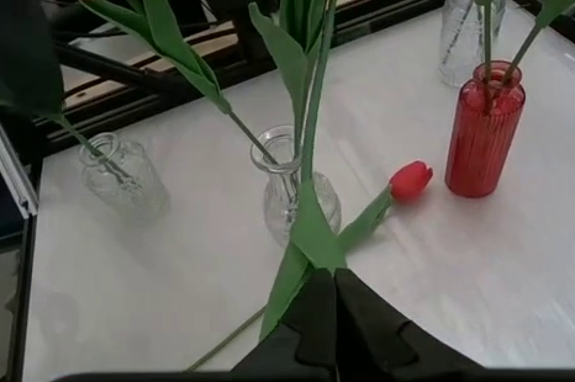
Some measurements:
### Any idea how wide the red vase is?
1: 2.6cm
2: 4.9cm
2: 4.9cm

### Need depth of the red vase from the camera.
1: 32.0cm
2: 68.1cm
1: 32.0cm

